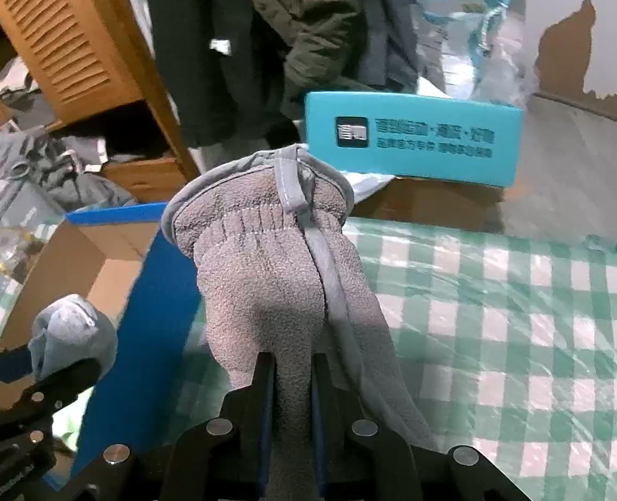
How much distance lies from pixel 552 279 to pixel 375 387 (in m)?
0.316

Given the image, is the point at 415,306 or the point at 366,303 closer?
the point at 366,303

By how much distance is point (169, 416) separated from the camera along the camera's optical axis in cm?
29.3

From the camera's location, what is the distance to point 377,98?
453 millimetres

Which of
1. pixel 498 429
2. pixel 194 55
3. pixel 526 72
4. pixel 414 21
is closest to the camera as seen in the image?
pixel 498 429

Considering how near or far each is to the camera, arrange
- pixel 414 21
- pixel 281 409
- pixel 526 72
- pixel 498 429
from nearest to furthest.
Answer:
pixel 281 409 < pixel 498 429 < pixel 414 21 < pixel 526 72

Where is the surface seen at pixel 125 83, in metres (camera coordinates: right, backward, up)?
(-0.433, -0.646, 0.420)

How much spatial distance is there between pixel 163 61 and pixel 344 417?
0.666 metres

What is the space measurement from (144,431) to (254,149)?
2.482ft

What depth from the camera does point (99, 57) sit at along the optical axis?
22.98 inches

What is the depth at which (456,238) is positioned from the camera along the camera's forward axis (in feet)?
1.172

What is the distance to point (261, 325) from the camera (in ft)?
0.386

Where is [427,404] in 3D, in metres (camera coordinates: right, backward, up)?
(0.117, -0.281, -0.145)

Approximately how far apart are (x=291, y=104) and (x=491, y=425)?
514mm

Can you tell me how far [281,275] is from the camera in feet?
0.411

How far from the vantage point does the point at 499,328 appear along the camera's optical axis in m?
0.306

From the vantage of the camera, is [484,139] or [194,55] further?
[194,55]

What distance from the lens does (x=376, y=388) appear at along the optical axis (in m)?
0.129

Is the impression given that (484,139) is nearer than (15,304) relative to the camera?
No

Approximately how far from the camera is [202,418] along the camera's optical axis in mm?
285

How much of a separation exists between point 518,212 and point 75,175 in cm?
141.1

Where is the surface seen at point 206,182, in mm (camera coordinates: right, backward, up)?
(-44, -137, 30)

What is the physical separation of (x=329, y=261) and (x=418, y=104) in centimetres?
41.3
